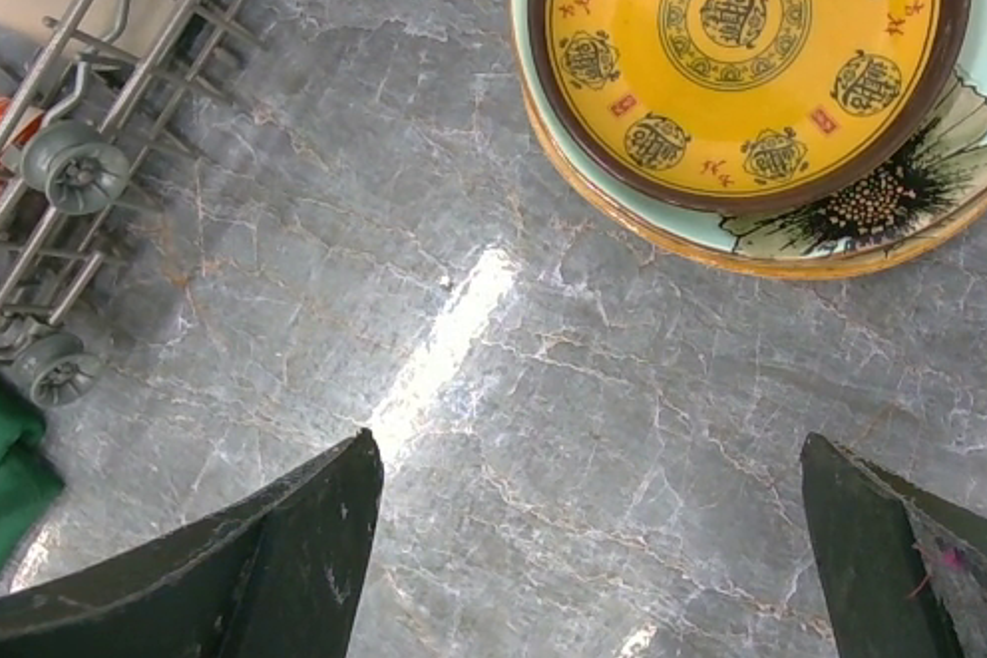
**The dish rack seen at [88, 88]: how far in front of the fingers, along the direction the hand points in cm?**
18.4 cm

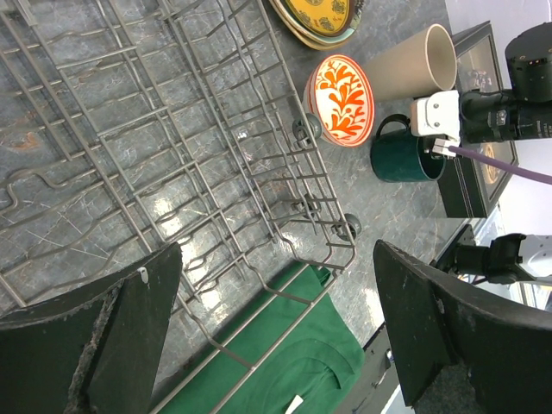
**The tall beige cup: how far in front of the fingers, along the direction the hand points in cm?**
33.2 cm

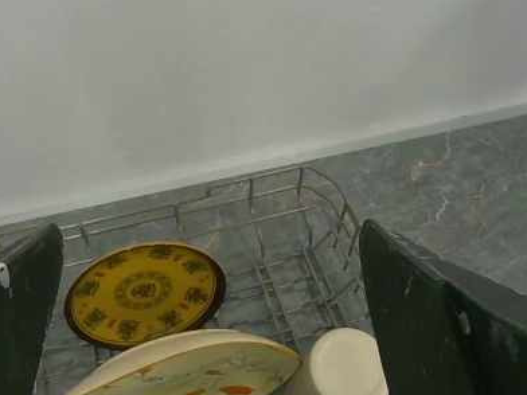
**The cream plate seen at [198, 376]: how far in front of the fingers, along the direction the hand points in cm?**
6.4 cm

